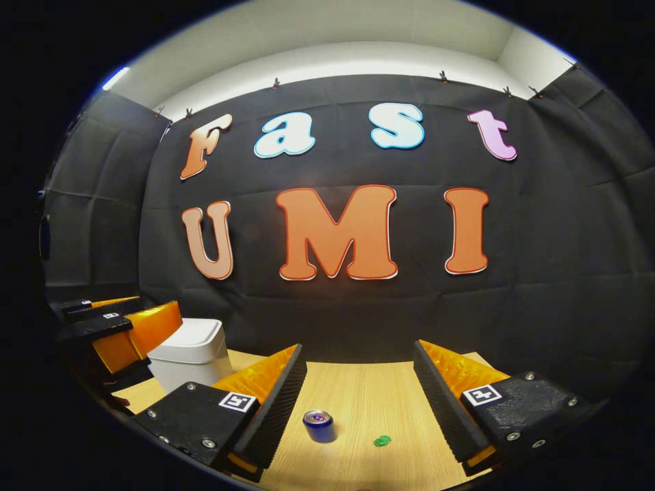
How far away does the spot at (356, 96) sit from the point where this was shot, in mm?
622 mm

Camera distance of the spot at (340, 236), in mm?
596 mm

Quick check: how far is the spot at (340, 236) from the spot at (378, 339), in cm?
37.4 cm

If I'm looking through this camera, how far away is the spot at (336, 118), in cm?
63.0 cm

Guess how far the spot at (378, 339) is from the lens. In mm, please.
603 mm

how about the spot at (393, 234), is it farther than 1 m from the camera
nope

